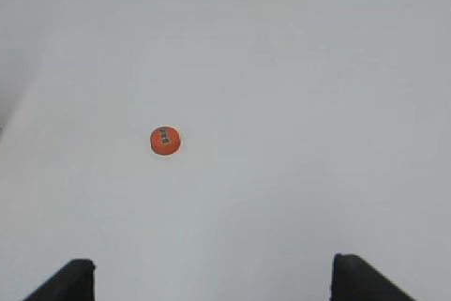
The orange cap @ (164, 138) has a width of three centimetres.
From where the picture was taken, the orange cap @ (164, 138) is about forty-six centimetres away.
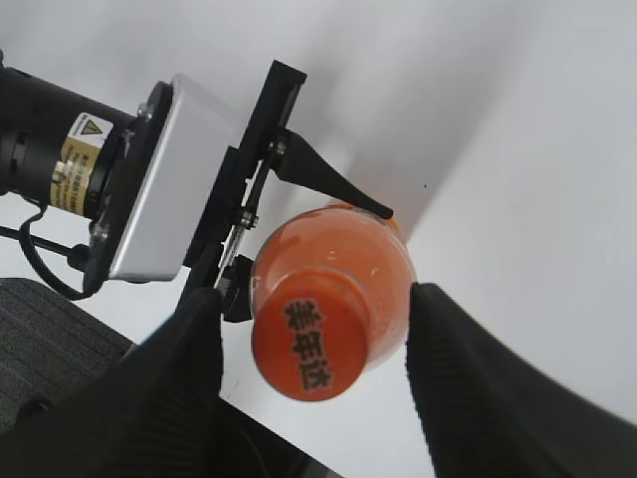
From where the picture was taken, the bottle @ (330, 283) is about thirteen centimetres away.
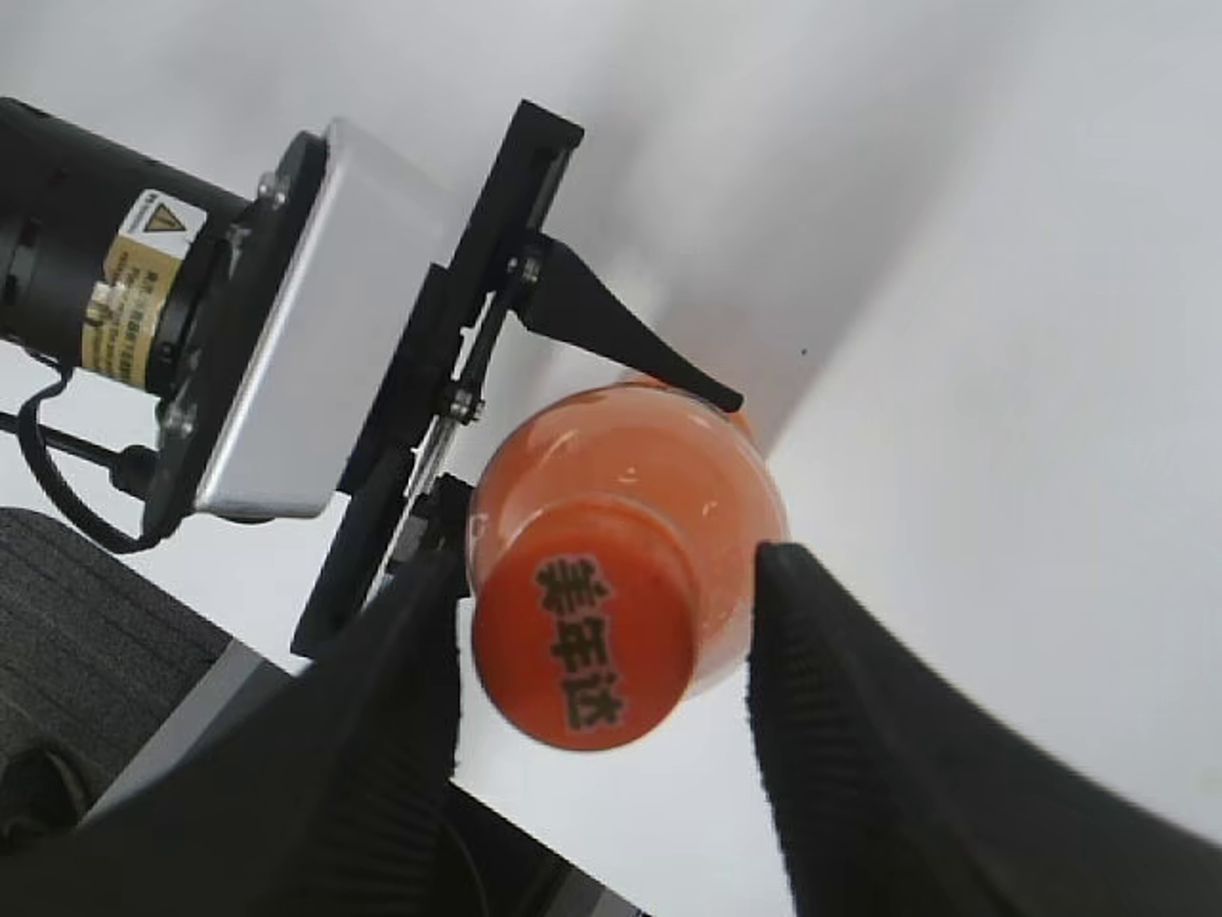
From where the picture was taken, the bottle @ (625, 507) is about thirteen centimetres away.
